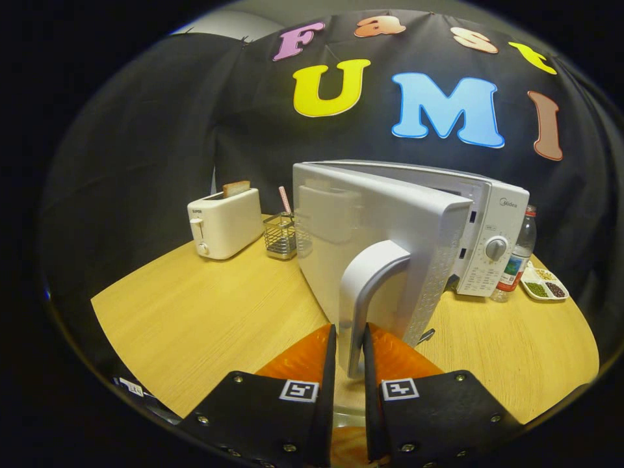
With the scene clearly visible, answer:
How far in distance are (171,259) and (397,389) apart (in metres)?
0.655

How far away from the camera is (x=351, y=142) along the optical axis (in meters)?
0.645

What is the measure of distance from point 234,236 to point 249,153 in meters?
0.532

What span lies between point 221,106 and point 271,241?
914 mm

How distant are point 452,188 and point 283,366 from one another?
31.7 centimetres

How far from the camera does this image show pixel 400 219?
11.5cm

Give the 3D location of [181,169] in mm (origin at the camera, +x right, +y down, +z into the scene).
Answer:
(-611, -336, 799)

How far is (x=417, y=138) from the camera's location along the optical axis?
52.9 cm

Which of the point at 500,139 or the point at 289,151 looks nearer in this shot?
the point at 500,139

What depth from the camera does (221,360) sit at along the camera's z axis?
0.229 meters

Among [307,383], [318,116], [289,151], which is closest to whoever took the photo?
[307,383]

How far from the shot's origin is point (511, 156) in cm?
37.6

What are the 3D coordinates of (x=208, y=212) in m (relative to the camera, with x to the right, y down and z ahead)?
(-0.241, -0.058, 0.452)

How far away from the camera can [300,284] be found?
1.317ft

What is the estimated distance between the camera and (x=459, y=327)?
243mm

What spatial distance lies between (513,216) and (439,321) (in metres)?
0.225

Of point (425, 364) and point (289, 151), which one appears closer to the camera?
point (425, 364)

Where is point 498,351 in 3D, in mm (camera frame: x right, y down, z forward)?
(262, 201, 171)

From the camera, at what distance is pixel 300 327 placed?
0.951 feet

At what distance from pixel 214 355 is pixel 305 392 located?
261mm

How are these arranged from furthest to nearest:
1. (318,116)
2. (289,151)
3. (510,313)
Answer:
(289,151) → (318,116) → (510,313)

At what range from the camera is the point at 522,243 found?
22.6 centimetres

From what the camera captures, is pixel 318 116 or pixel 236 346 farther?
pixel 318 116
